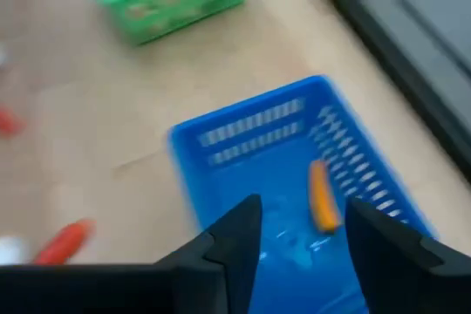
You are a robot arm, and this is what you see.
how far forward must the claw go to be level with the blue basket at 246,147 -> The blue basket at 246,147: 4.2 in.
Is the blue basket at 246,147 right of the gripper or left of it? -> Easy: left.
